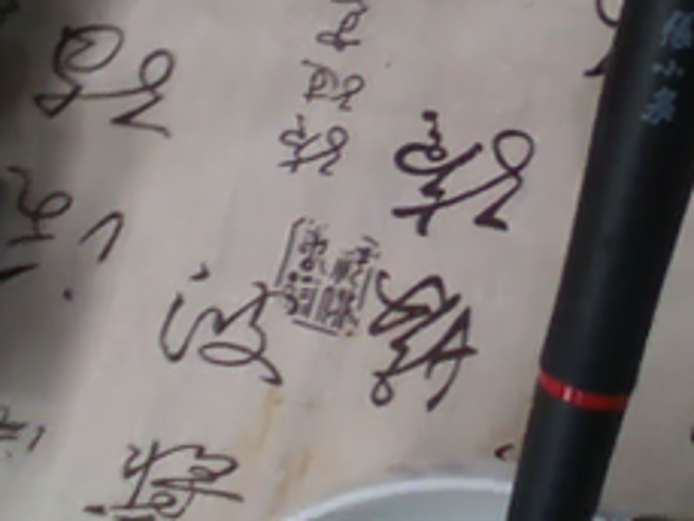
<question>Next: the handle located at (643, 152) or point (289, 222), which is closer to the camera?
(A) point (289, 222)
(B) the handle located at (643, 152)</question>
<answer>B</answer>
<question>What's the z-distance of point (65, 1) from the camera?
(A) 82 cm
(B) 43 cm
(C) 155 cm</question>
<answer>B</answer>
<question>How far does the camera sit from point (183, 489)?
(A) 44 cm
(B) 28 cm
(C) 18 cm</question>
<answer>A</answer>
